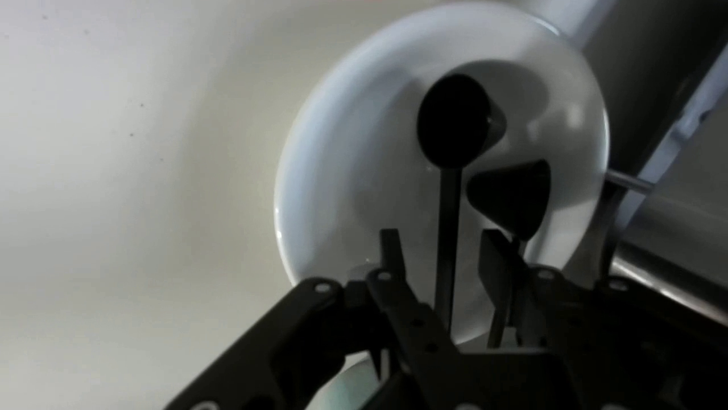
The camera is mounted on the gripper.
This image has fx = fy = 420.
- Which of pixel (210, 46) and pixel (707, 114) is at the front, depth-wise?
= pixel (210, 46)
- Roughly how far is pixel (201, 136) from the white bowl at pixel (324, 193) in the actual scene? (in centimetres) Digits only.
= 5.0
- Find the depth of the white bowl at pixel (324, 193). (in centimetres) Digits only.
= 15.9
